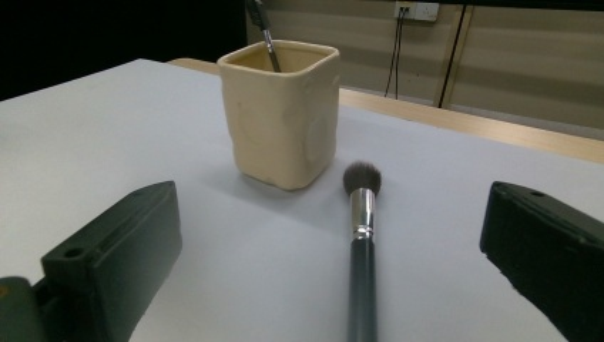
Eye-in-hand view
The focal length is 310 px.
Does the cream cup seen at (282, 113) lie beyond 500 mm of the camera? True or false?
false
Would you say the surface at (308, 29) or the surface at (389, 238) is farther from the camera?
the surface at (308, 29)
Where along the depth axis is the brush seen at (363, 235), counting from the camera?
approx. 214 mm
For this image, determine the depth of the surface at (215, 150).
approx. 341 mm
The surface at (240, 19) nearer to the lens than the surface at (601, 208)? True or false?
false
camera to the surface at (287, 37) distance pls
approx. 1615 mm
